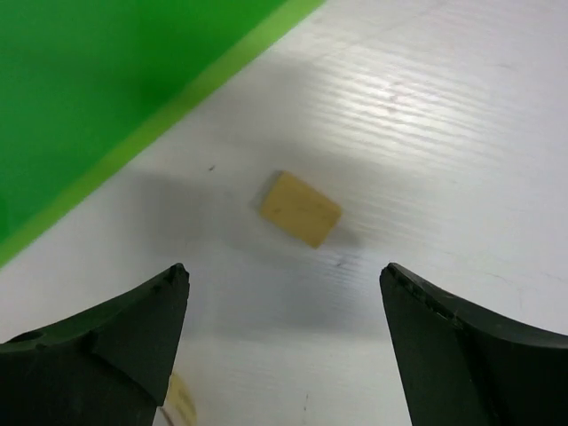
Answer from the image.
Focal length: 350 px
[INFO] which farther the point at 95,405 vs the point at 1,300: the point at 1,300
[INFO] the point at 391,206 range from camera: 0.161 metres
[INFO] the point at 168,118 camera range: 0.149 metres
[INFO] measured distance the point at 168,118 to the point at 320,148: 0.067 metres
[INFO] the point at 208,130 camera distance: 0.150 metres
[INFO] the point at 320,148 depth estimate: 0.153 metres
[INFO] the point at 95,405 → the point at 391,206 length: 0.132 metres
